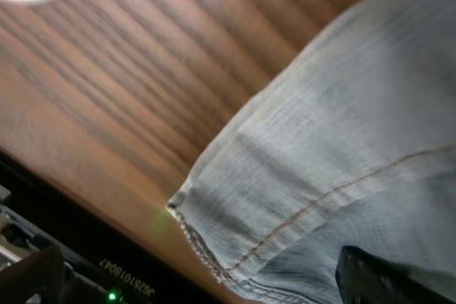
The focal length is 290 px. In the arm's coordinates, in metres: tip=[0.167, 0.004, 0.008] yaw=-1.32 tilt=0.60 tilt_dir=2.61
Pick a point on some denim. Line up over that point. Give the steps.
Denim: pixel (341, 165)
Spot straight below the gripper: (219, 223)
Error right in the image ≈ 0.026 m
Error up in the image ≈ 0.043 m
Image right, in the arm's axes = (cos(yaw), sin(yaw)) = (cos(-1.32), sin(-1.32)) = (0.248, -0.969)
Image up, in the arm's axes = (-sin(yaw), cos(yaw)) = (0.969, 0.248)
Move = error right * image right + error up * image up = 0.026 * (0.248, -0.969) + 0.043 * (0.969, 0.248) = (0.048, -0.015) m
New position = tip + move = (0.167, 0.004) + (0.048, -0.015) = (0.215, -0.011) m
Length of the move = sqrt(0.048^2 + (-0.015)^2) = 0.050 m
Lined up before the move (within 0.02 m)? 0.050 >= 0.02, so no
